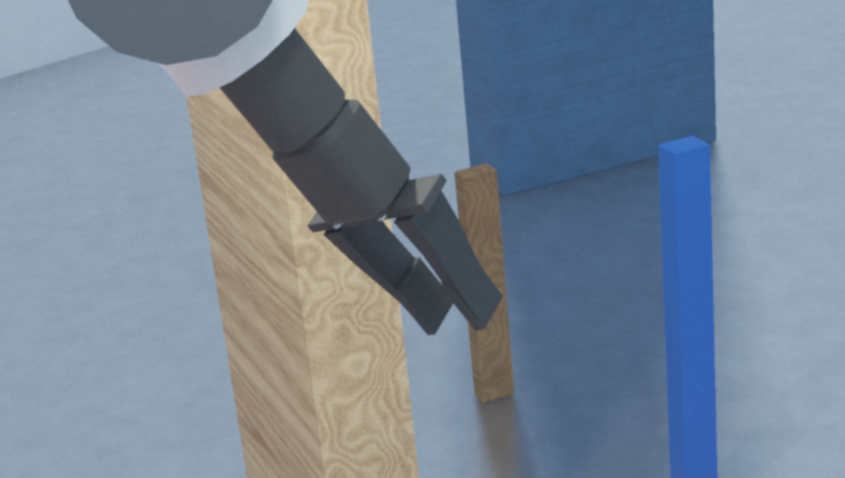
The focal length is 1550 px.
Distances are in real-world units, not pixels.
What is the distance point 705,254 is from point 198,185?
1.904m

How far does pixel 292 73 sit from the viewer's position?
0.752 m

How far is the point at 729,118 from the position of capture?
3815 mm

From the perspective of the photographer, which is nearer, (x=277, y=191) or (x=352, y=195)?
(x=352, y=195)

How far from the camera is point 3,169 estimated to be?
396.9cm

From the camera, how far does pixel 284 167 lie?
79.1 centimetres

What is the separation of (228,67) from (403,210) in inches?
4.73

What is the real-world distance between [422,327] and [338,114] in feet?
0.476

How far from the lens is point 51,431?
2649mm

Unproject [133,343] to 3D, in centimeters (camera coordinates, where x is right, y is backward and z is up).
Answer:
(-55.0, -294.4, -19.8)

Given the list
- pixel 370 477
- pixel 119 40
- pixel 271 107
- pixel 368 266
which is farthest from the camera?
pixel 370 477

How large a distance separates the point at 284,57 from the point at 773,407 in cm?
189.3

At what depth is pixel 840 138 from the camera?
3607mm

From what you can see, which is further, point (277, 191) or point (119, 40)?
point (277, 191)

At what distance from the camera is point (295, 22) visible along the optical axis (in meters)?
0.736

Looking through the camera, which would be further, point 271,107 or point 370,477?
point 370,477

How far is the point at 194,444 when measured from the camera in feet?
8.404

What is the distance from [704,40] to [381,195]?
9.475 feet

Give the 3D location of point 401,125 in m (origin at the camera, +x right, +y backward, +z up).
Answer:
(-0.055, -3.996, 0.292)

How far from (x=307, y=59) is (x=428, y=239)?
11.2 cm

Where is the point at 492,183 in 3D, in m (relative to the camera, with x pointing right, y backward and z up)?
(0.112, -2.465, 0.088)

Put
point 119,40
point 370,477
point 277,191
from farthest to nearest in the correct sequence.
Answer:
1. point 370,477
2. point 277,191
3. point 119,40

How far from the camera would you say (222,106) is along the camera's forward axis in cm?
179.5
